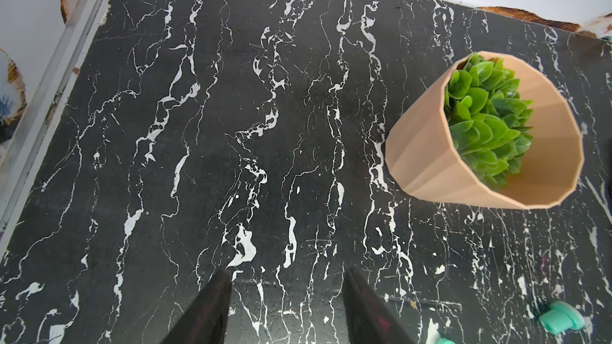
In image terms, is the needed movement of the plant pot seen at x=429, y=171 to the left or to the right to align it with the gripper? Answer: Left.
which way does the green plant seen at x=486, y=111 move in the image to get to the plant pot seen at x=429, y=171, up or down? Answer: Down.
would sliding the gripper to the right take it further from the potted plant seen at x=484, y=143? Answer: No.
Would you say the green plant seen at x=486, y=111 is to the left of my fingertips? Answer: No.
In the direction the gripper is pointing, would moving 300 mm take the fingertips beyond the potted plant seen at x=484, y=143? Answer: Yes.
